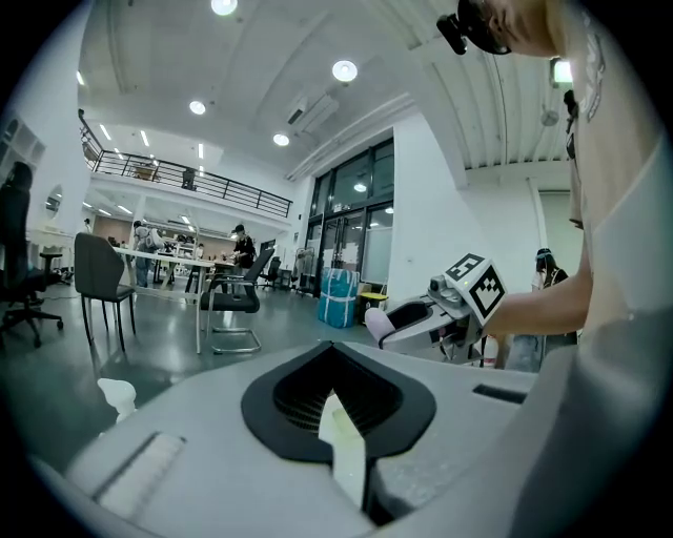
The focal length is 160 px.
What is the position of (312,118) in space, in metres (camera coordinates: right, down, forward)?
(-0.620, -4.321, 3.686)

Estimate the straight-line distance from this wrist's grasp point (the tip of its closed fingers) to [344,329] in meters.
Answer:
2.404

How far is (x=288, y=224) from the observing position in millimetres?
6293

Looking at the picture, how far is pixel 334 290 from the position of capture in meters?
2.427

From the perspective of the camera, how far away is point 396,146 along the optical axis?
2.969 meters

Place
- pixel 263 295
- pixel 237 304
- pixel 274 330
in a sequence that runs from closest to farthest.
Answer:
pixel 237 304 < pixel 274 330 < pixel 263 295

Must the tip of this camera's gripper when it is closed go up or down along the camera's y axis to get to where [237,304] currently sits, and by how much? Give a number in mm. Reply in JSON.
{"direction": "down", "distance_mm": 278}

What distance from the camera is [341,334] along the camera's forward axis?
209.3 cm

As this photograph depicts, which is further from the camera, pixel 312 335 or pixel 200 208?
pixel 200 208

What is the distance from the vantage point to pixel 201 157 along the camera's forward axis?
4.371 metres

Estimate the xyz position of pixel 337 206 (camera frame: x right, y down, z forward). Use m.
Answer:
(0.091, -1.786, 4.693)

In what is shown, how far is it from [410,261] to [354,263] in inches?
63.83

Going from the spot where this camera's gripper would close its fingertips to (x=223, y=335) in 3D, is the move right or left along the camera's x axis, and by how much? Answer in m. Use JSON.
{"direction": "left", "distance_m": 1.198}

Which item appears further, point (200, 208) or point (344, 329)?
point (200, 208)

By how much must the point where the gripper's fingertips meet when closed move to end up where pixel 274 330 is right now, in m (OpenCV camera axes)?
(-0.772, 0.797, 1.806)

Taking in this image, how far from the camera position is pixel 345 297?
2.394 m

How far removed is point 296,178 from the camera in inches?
241.78

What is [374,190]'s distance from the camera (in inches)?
152.06

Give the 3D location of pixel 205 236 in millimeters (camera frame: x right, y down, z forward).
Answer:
(-6290, -1378, 6543)

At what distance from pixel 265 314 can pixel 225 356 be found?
1432 mm

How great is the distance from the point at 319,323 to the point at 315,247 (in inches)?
125.43

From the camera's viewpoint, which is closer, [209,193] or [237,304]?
[237,304]

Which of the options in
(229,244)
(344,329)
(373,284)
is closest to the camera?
(344,329)

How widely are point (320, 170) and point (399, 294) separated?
198.26 inches

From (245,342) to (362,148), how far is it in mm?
5305

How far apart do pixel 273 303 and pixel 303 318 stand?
114.8 centimetres

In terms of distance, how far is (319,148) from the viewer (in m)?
4.582
